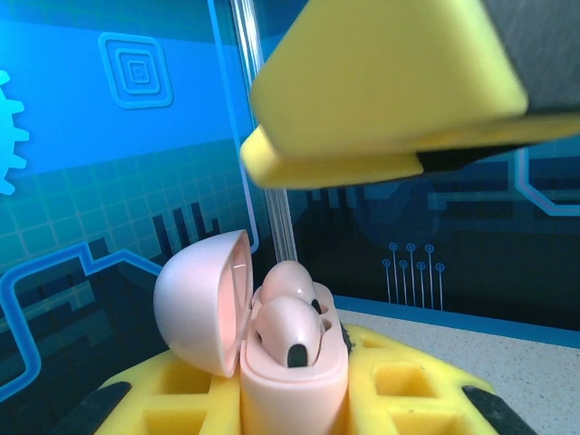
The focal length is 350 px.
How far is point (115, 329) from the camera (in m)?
0.55
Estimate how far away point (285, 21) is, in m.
0.72
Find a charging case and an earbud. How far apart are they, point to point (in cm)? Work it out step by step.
Charging case: pixel (206, 305), depth ≈ 6.2 cm
Earbud: pixel (288, 330), depth ≈ 6.4 cm
Offset across the image ≈ 1.5 cm
Depth offset = 6.4 - 6.2 = 0.2 cm
Total distance = sqrt(offset across the image^2 + depth offset^2) = sqrt(1.5^2 + 0.2^2) = 1.5 cm
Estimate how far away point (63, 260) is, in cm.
49.1
